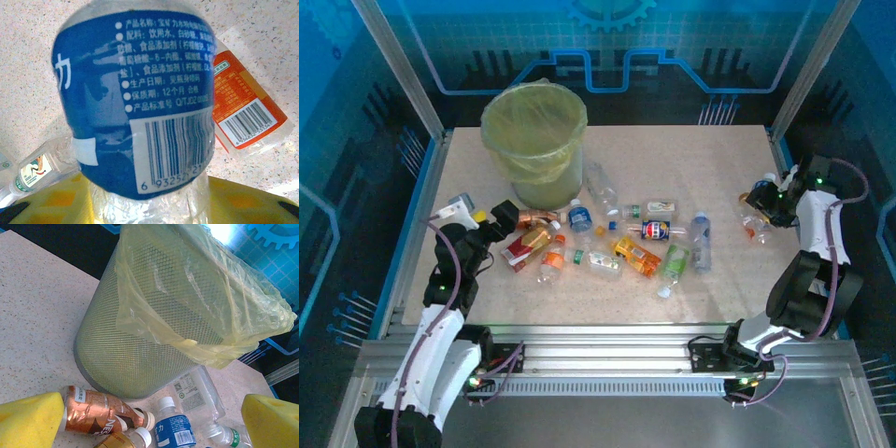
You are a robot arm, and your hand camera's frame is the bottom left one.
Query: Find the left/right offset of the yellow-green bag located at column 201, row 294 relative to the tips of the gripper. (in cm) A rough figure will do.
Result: 4 centimeters right, approximately.
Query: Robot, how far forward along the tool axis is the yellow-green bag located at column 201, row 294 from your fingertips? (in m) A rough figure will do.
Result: That'd be 0.10 meters.
